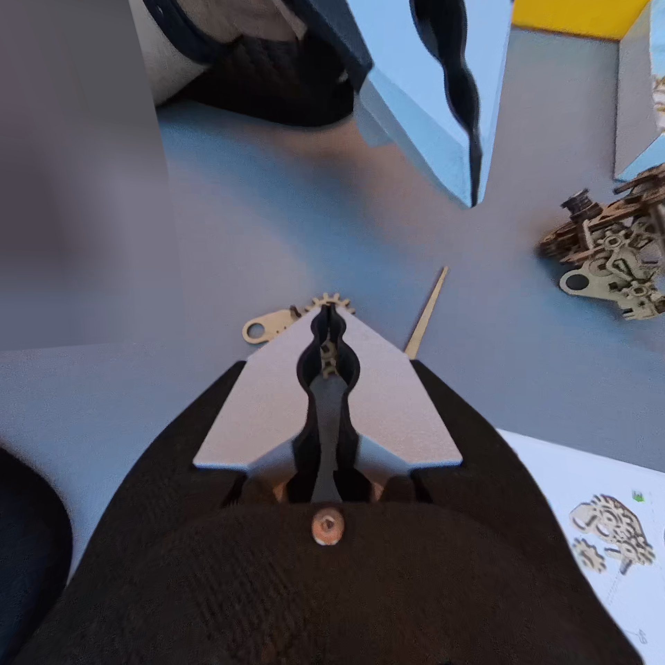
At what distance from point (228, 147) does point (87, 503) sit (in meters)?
0.252

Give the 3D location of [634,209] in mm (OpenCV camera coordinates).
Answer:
(142, -58, 131)

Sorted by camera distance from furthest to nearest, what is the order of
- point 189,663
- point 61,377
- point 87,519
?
point 61,377
point 87,519
point 189,663

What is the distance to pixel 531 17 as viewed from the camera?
268mm

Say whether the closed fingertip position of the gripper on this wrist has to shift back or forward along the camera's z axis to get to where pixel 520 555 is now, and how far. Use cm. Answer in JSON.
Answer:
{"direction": "back", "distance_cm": 10.3}

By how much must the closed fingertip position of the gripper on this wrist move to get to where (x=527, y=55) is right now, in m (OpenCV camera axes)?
(0.184, -0.247, 0.108)

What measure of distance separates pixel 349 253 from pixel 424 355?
0.269 ft

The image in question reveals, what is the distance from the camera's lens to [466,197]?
0.118m

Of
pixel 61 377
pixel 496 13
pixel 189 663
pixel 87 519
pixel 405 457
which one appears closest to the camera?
pixel 189 663

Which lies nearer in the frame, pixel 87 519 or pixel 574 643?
pixel 574 643

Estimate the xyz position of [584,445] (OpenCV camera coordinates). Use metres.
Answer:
(0.126, 0.056, 0.139)

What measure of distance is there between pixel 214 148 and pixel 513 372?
27.0 cm

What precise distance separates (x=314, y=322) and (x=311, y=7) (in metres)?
0.103

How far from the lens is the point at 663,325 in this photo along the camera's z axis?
0.161 m

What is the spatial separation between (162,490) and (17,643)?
0.135m

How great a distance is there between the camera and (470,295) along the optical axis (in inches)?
6.74

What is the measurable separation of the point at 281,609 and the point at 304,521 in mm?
12

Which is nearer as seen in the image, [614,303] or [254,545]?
[254,545]

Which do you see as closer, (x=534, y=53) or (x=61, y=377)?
(x=61, y=377)

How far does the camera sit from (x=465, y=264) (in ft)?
0.589

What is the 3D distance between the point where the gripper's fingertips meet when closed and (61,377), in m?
0.158

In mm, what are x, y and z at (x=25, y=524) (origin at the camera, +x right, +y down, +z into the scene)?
(-134, 84, 122)

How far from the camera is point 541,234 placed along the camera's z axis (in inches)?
7.33

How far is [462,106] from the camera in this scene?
0.109 m

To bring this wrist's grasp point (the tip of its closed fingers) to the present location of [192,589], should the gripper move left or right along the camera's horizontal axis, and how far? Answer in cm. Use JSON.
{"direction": "left", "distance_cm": 2.0}

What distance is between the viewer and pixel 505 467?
6.4 cm

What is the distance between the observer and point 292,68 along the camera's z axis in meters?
0.223
